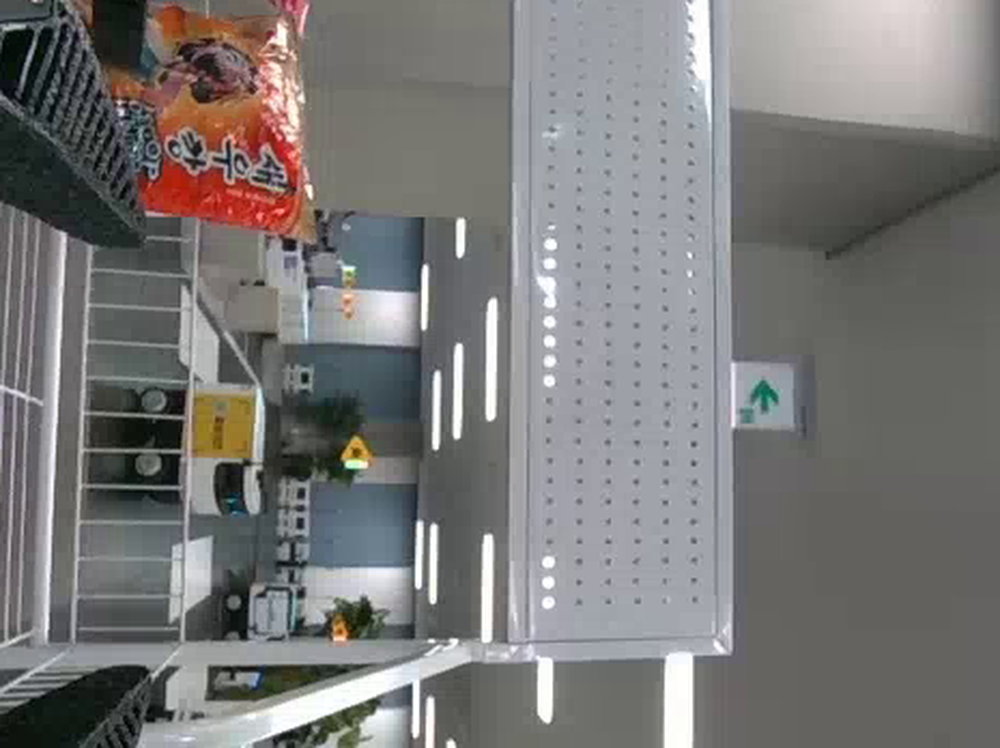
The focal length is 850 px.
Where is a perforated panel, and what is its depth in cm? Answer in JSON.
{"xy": [622, 327], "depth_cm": 69.9}
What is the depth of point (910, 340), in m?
2.275
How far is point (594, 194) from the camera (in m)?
0.701
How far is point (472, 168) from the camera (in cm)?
210.6
